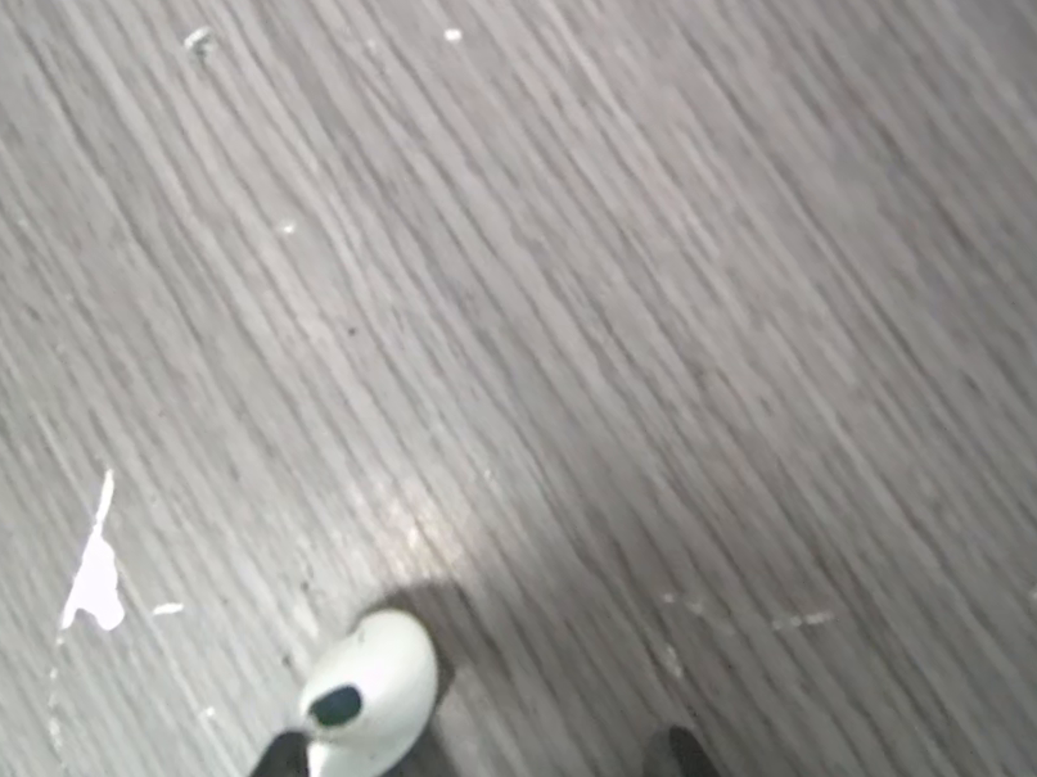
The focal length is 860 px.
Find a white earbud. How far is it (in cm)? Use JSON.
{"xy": [372, 682], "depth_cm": 9.6}
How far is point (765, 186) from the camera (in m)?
0.095
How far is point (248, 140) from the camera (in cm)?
11.1
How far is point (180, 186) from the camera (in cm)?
11.3
